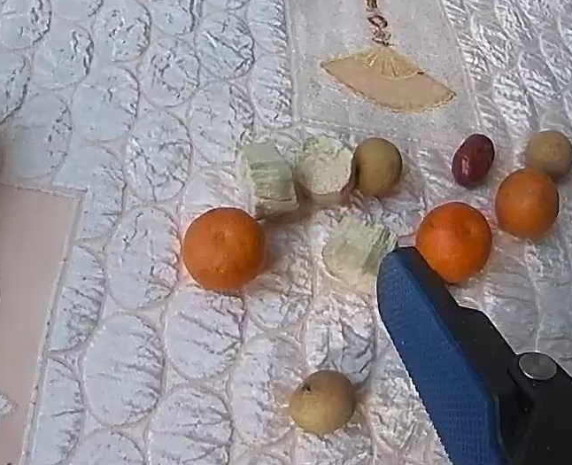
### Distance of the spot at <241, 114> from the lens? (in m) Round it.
About 0.25 m from the camera.

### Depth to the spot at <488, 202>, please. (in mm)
Maybe 262 mm.

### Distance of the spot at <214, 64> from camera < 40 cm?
Yes.

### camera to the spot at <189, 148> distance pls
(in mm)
Estimated at 237 mm.

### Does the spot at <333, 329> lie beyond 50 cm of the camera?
No.

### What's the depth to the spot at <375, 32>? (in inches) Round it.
It's roughly 11 in from the lens.

